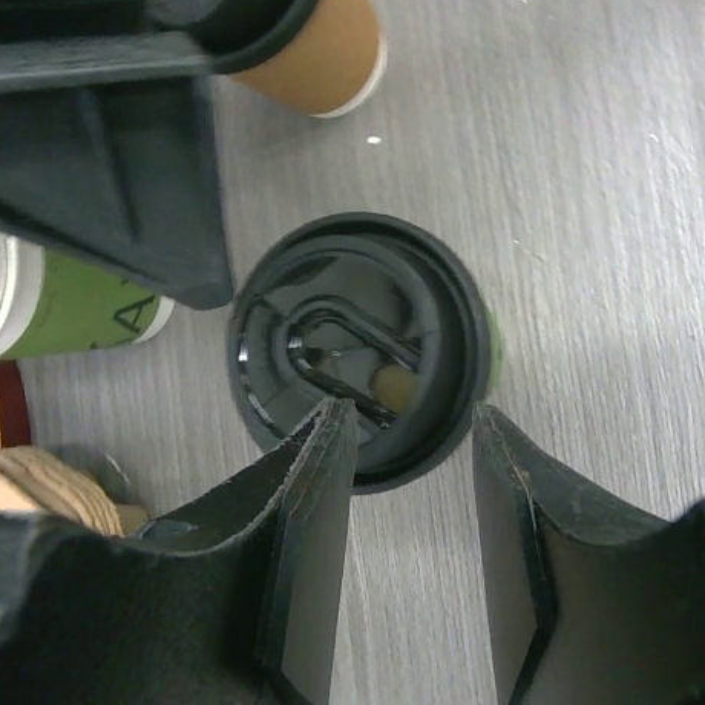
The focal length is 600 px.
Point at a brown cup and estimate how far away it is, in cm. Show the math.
Location: (328, 69)
Edge pixels: (283, 104), (373, 7)
Apparent size = sqrt((373 - 283)**2 + (104 - 7)**2) = 132 px
Real size ~ 6.1 cm
Depth = focal length * real size / apparent size = 600 * 6.1 / 132 = 27.7 cm
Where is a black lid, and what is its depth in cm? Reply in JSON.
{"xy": [359, 310], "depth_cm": 17.8}
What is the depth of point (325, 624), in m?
0.105
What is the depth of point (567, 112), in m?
0.279
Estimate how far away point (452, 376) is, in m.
0.171
